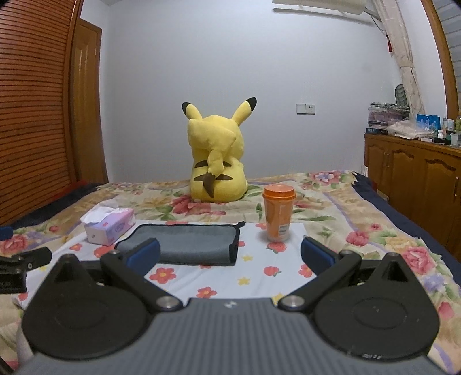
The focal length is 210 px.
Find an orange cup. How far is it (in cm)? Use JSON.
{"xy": [279, 196], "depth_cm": 48.8}
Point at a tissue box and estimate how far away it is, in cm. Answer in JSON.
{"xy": [108, 231], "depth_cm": 50.6}
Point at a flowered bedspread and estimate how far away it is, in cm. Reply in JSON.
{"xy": [333, 214], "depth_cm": 68.2}
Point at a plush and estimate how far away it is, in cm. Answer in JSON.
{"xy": [218, 178], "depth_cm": 83.6}
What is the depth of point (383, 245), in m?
0.468
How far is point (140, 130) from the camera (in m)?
1.849
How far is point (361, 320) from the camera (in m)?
0.041
